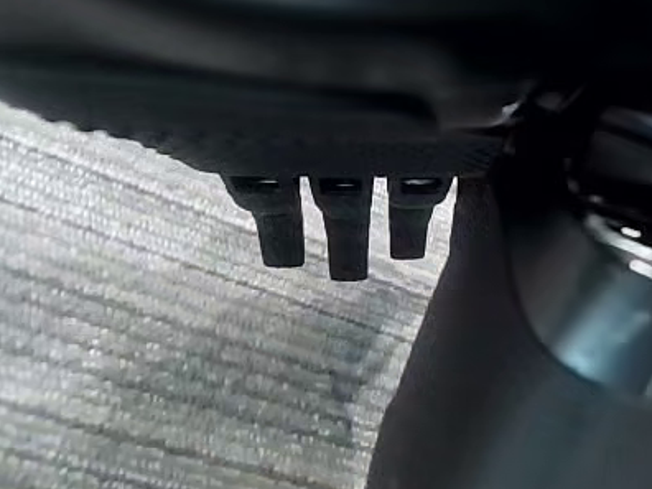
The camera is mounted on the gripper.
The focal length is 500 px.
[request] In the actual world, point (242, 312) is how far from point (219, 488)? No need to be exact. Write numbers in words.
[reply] six centimetres
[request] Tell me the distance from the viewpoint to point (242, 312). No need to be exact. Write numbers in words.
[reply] nineteen centimetres
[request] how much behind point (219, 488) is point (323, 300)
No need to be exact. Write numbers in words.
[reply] four centimetres
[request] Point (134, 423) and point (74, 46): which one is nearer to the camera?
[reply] point (74, 46)
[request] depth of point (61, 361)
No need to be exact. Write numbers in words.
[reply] seventeen centimetres
